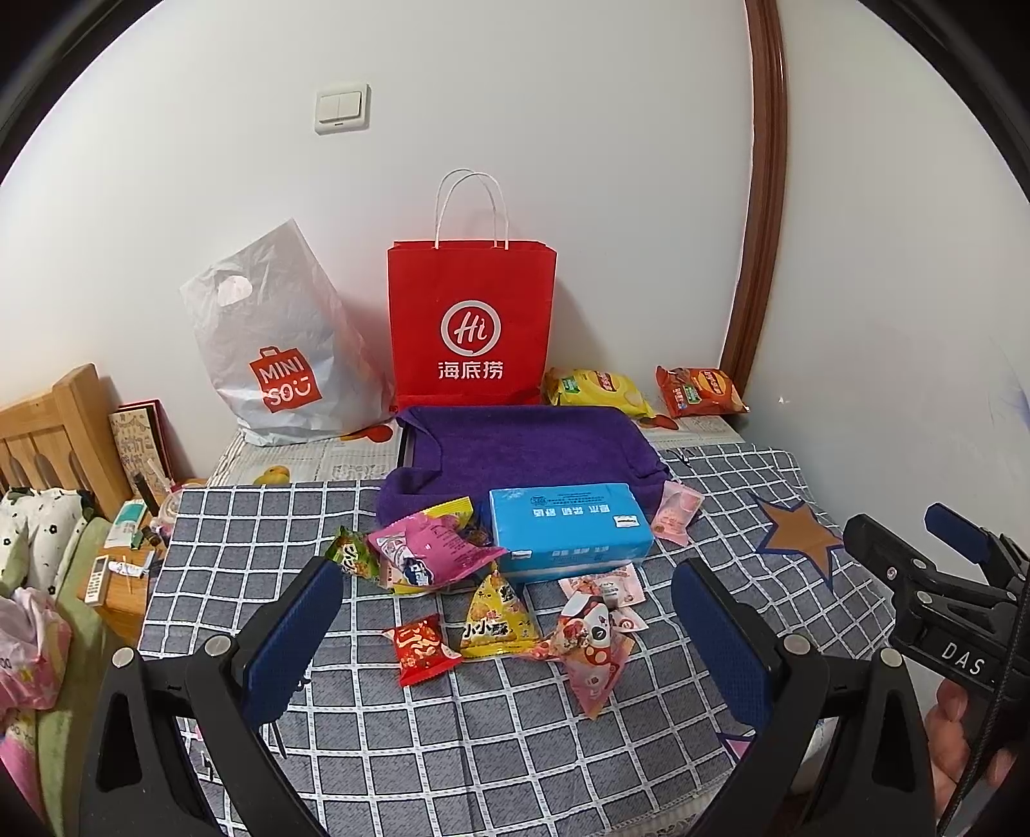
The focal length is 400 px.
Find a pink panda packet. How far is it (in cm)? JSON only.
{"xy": [681, 501], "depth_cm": 44.2}
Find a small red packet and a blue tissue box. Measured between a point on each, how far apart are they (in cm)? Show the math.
Small red packet: pixel (423, 655), depth ≈ 28.1 cm
Blue tissue box: pixel (563, 530), depth ≈ 36.8 cm
Offset in the image plane ≈ 14.8 cm
Depth offset = 36.8 - 28.1 = 8.7 cm
Distance = √(offset in the image plane² + depth offset²) = √(14.8² + 8.7²) = 17.2 cm
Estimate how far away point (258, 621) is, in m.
0.07
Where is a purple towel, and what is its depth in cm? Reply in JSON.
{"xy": [470, 451], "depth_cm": 55.3}
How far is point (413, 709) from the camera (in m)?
0.26
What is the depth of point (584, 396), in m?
0.64
